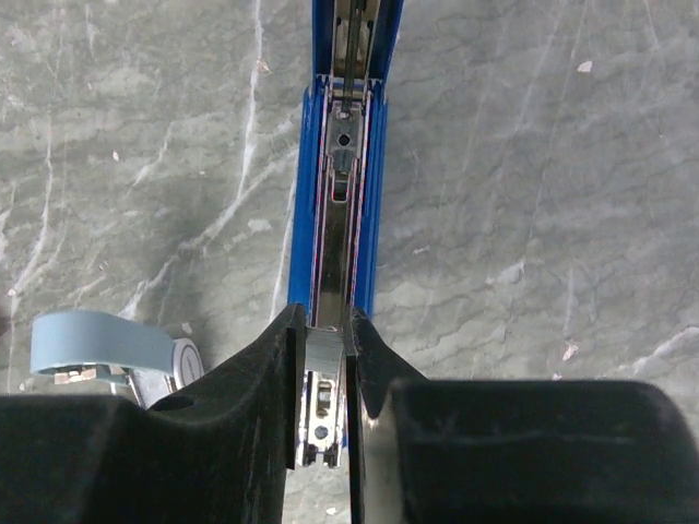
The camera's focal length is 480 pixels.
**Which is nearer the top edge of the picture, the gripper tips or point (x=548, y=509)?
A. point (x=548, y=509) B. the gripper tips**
B. the gripper tips

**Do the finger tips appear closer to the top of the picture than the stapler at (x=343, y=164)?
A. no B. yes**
A. no

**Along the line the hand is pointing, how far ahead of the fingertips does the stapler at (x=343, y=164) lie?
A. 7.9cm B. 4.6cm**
B. 4.6cm

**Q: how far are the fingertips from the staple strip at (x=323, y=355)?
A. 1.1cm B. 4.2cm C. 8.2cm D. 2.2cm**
D. 2.2cm

